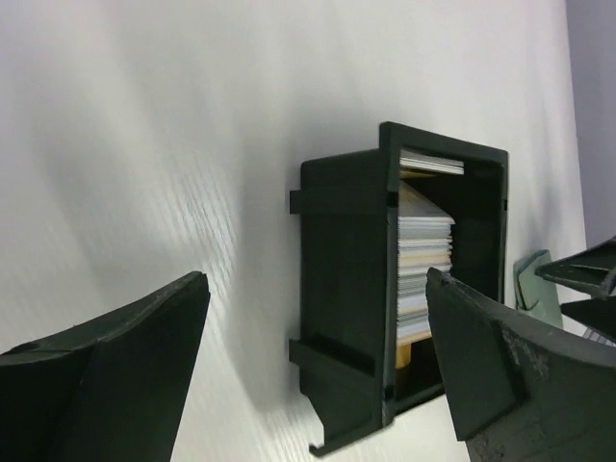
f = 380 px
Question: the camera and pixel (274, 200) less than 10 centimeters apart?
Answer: No

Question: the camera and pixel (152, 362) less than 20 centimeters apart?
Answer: Yes

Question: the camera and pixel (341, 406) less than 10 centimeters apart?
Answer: No

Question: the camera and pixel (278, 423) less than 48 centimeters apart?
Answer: Yes

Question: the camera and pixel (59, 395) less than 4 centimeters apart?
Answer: No

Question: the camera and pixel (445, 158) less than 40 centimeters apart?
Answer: Yes

